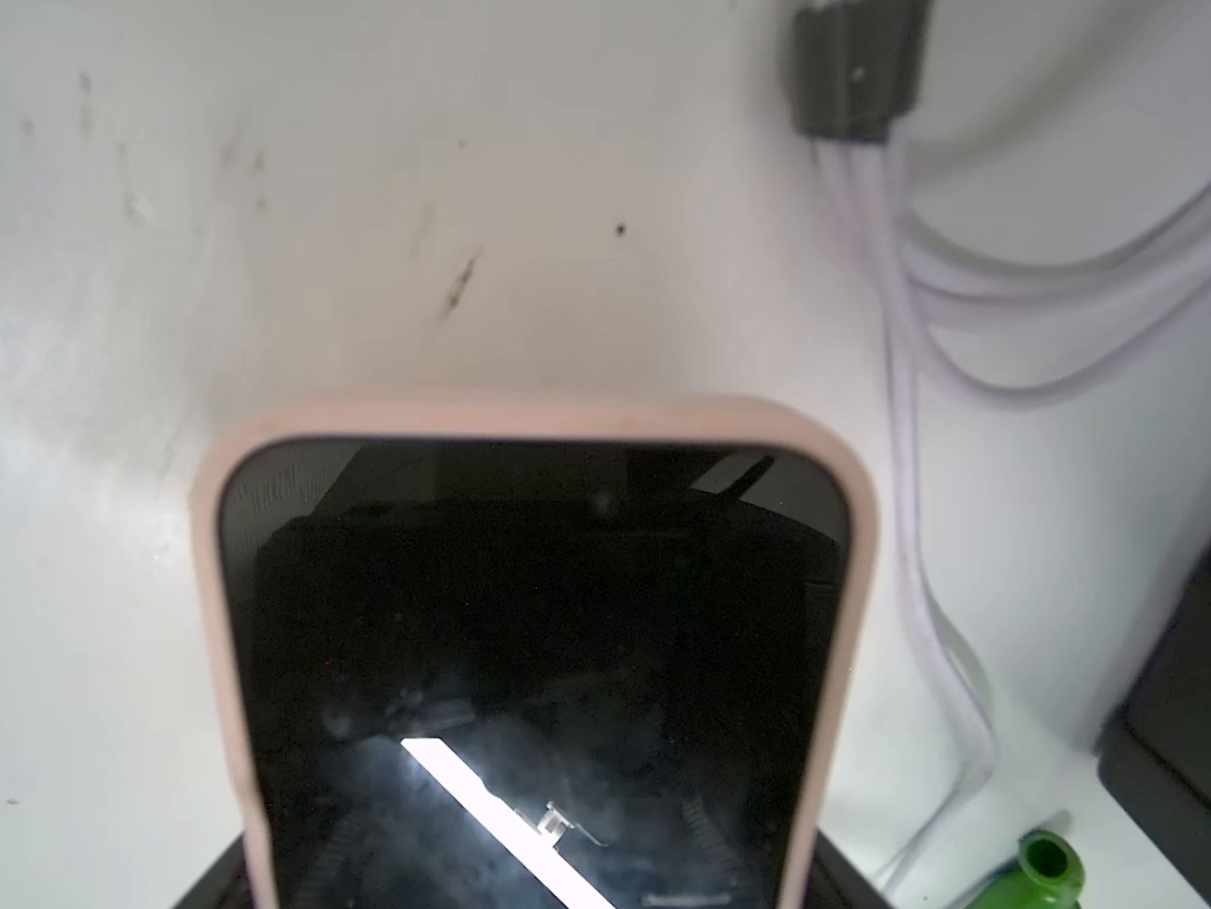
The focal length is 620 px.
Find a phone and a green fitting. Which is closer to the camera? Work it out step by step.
Phone: pixel (534, 603), depth ≈ 6.9 cm
Green fitting: pixel (1028, 907), depth ≈ 26.9 cm
Compare the depths: 6.9 < 26.9
Answer: phone
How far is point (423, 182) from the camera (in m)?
0.083
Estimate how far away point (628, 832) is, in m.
0.078
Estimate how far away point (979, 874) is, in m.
0.271
